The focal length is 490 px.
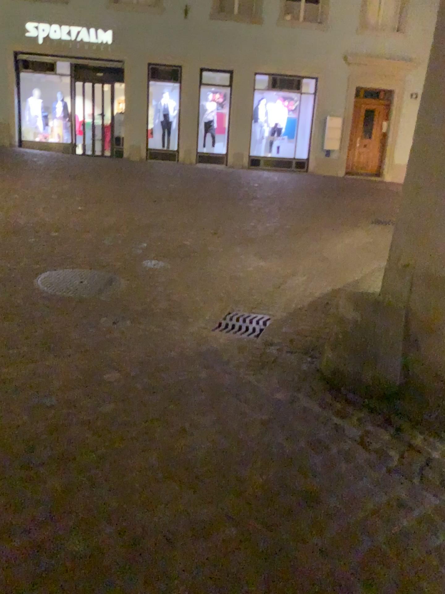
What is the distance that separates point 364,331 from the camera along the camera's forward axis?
108 inches

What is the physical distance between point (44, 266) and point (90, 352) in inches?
70.8

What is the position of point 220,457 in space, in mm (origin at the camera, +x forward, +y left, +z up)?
(2129, 6, -724)

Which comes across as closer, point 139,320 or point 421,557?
point 421,557

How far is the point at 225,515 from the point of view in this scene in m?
1.81

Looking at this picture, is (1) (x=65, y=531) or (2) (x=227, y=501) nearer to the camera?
(1) (x=65, y=531)

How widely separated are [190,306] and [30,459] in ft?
6.98

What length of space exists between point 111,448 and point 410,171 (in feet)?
6.86

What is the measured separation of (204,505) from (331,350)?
4.47 ft

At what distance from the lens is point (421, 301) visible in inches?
106

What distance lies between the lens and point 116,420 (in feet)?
7.55

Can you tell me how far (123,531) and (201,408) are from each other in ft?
2.86

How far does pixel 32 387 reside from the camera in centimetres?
250

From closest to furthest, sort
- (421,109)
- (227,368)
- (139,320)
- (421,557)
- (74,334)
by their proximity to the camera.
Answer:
(421,557), (421,109), (227,368), (74,334), (139,320)

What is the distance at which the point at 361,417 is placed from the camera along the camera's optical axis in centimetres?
259

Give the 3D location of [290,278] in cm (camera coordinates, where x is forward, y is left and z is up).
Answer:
(479, -67, 12)

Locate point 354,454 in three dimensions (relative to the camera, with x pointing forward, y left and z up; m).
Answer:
(2.29, -0.62, -0.77)

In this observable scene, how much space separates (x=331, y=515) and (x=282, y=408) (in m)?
0.73

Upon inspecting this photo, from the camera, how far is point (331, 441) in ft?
7.75

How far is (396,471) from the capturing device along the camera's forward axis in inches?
87.8

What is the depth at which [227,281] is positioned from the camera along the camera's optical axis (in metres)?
4.66

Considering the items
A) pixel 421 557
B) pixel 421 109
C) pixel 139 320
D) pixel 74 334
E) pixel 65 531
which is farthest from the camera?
pixel 139 320

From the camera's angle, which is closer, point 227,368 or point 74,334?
point 227,368
